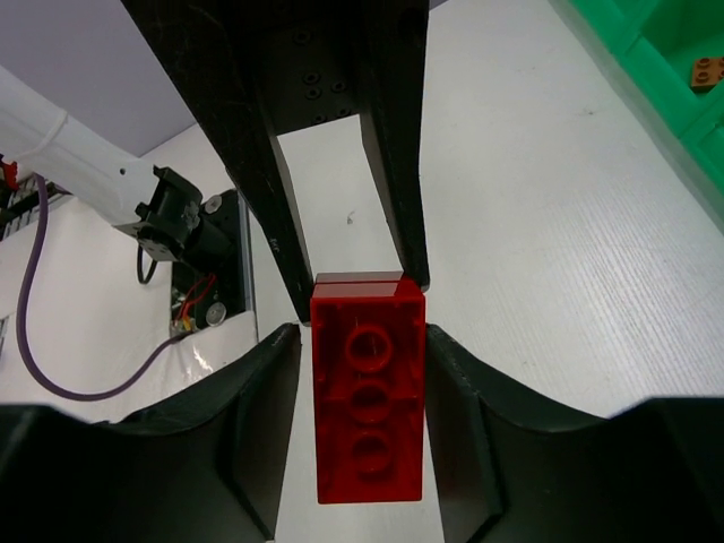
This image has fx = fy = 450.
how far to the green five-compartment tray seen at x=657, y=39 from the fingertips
44.5 centimeters

